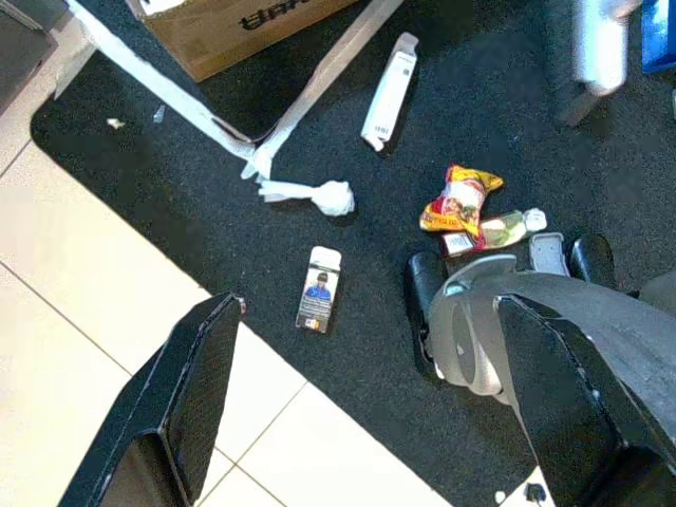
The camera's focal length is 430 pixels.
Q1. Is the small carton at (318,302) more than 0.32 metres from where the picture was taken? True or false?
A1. true

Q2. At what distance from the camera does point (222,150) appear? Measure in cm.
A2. 64.9 centimetres or so.

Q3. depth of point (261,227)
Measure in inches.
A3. I'd say 25.7 inches.

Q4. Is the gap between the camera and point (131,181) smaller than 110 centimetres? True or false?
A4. true

